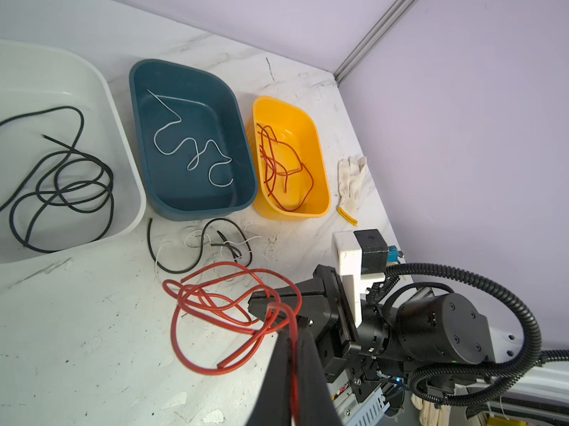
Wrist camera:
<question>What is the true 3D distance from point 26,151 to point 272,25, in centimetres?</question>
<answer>56.7 centimetres</answer>
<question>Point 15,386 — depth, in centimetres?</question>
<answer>25.4 centimetres</answer>
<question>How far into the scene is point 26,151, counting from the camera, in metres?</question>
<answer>0.313 metres</answer>
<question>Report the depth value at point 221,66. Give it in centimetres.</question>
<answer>53.8 centimetres</answer>
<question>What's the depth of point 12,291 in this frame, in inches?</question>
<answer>10.7 inches</answer>
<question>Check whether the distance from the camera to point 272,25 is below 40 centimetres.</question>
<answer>No</answer>
